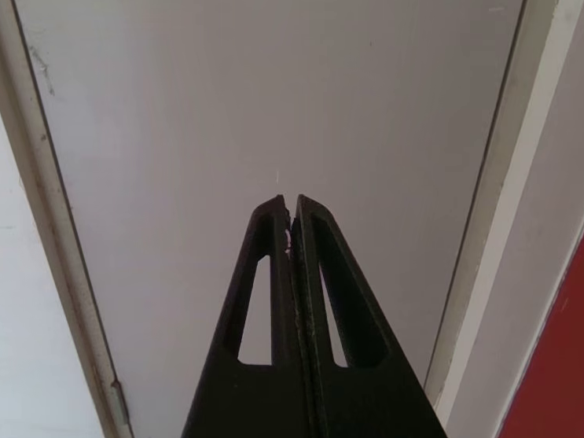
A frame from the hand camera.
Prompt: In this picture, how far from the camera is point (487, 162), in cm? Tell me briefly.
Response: Point (487, 162) lies at roughly 64 cm from the camera.

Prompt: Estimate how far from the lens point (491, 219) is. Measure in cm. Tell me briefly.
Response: The depth of point (491, 219) is 68 cm.

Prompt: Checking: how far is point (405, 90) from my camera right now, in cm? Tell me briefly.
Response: Point (405, 90) sits 58 cm from the camera.

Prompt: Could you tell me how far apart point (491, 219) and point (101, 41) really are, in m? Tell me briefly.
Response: distance from point (491, 219) to point (101, 41) is roughly 0.51 m

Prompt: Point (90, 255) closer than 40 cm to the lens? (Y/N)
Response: N.

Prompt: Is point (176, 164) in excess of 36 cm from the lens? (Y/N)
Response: Y.

